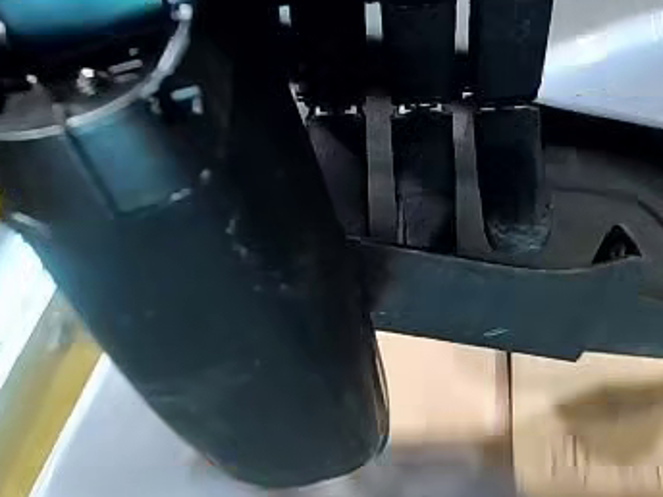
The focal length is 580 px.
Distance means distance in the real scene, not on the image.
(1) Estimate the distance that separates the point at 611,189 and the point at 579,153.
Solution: approx. 0.019 m
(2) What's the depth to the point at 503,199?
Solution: approx. 0.113 m
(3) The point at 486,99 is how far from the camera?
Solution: approx. 0.111 m
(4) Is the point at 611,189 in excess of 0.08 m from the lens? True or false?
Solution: true
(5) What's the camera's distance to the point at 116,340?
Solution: approx. 0.068 m
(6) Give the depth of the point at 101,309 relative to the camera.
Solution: approx. 0.065 m
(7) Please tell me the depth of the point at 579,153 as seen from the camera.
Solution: approx. 0.188 m
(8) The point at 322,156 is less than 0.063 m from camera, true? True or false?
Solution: false
